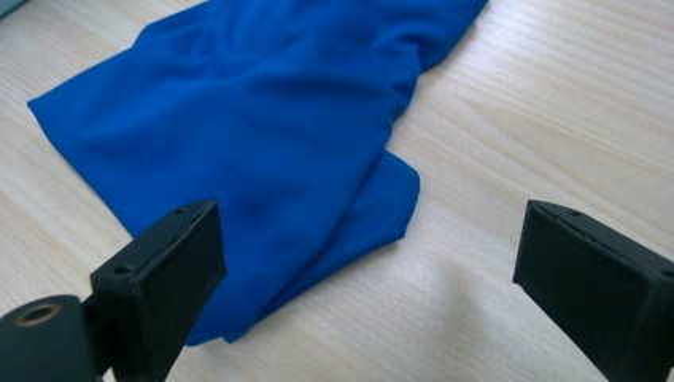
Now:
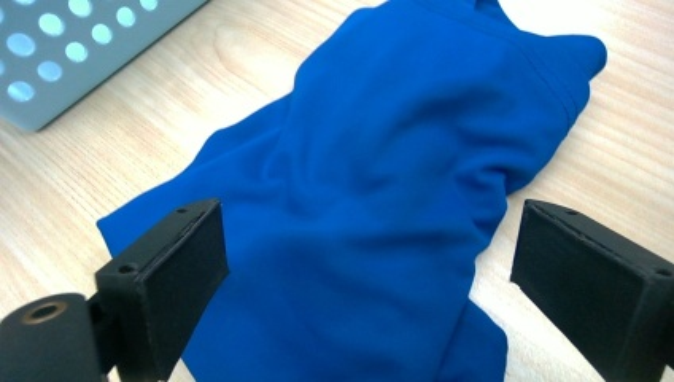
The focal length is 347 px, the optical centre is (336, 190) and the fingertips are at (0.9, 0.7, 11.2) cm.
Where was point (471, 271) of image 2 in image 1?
[388, 128]
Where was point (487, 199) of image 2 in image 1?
[402, 66]
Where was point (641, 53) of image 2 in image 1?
out of view
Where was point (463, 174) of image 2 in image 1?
[380, 42]
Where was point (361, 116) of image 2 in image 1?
out of view
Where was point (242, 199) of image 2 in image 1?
[172, 74]
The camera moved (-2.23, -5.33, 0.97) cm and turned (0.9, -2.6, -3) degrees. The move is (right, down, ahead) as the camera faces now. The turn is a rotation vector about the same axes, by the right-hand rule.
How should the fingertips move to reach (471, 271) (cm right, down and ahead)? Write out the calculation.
In image 1: (388, 128)
Lens distortion: small
With the camera's turn undone = (388, 128) rotated by (-0.9, 2.6, 3) degrees = (407, 136)
Shift in y = 136 - 271 = -135 px
Pixels from centre = 136 - 190 = -54 px
Depth = (focal length × move down - pixels from centre × move ahead) / shift = (347 × (-5.33) - (-54) × 0.97) / (-135) = (-1849.51 - (-52.38)) / (-135) = -1797.13 / (-135) = 13.3 cm
Right of the camera = (x - centre x) × depth / focal length = (471 - 336) × 13.3 / 347 = 5.2 cm
Down from the camera = (y - centre y) × depth / focal length = (271 - 190) × 13.3 / 347 = 3.1 cm
From the fingertips = (right, down, depth) - fingertips = (5.2, 3.1, 13.3) - (0.9, 0.7, 11.2) = (4.3, 2.4, 2.1) cm
Is that point where the fingertips would close? no
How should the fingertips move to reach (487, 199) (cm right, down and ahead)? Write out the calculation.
In image 1: (402, 66)
Lens distortion: small
With the camera's turn undone = (402, 66) rotated by (-0.9, 2.6, 3) degrees = (424, 75)
Shift in y = 75 - 199 = -124 px
Pixels from centre = 75 - 190 = -115 px
Depth = (focal length × move down - pixels from centre × move ahead) / shift = (347 × (-5.33) - (-115) × 0.97) / (-124) = (-1849.51 - (-111.55)) / (-124) = -1737.96 / (-124) = 14.0 cm
Right of the camera = (x - centre x) × depth / focal length = (487 - 336) × 14.0 / 347 = 6.1 cm
Down from the camera = (y - centre y) × depth / focal length = (199 - 190) × 14.0 / 347 = 0.4 cm
From the fingertips = (right, down, depth) - fingertips = (6.1, 0.4, 14.0) - (0.9, 0.7, 11.2) = (5.2, -0.3, 2.8) cm
Is that point where the fingertips would close? no
